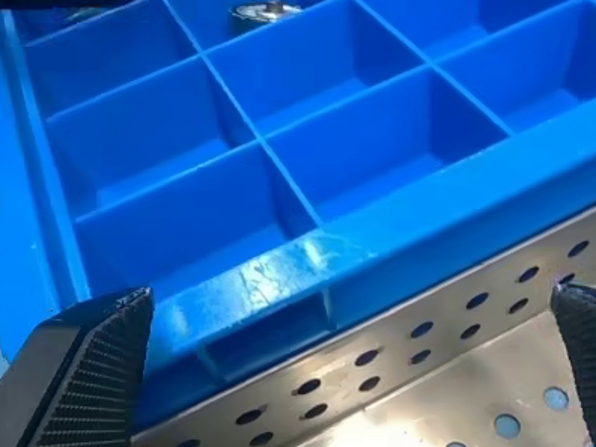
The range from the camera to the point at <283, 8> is 24.1 cm.
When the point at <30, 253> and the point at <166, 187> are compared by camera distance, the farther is the point at <166, 187>.
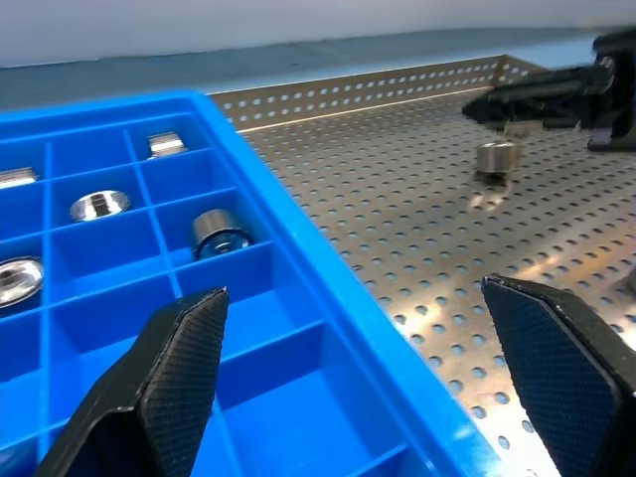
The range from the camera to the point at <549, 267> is 26.2 cm.
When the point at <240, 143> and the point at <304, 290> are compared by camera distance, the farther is the point at <240, 143>.
